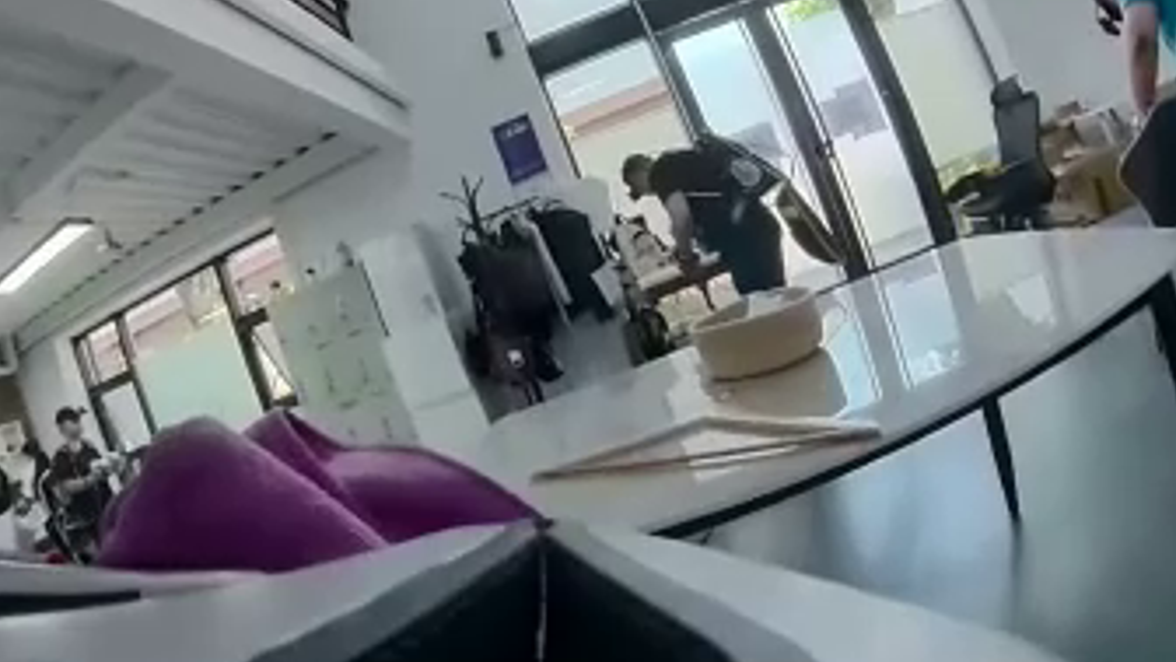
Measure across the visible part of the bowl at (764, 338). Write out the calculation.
True size ≈ 19.6 cm
Edges: (698, 351), (820, 318)
Size in pixels = sqrt((820 - 698)^2 + (351 - 318)^2) = 126 px
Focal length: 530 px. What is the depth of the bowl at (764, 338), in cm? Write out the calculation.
Depth = focal length * true size / size in pixels = 530 * 19.6 / 126 = 82.4 cm
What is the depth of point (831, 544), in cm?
142.5
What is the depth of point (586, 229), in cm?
355.1
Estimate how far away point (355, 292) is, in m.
3.593
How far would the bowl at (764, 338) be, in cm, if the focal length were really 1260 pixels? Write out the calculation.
Depth = focal length * true size / size in pixels = 1260 * 19.6 / 126 = 196.0 cm
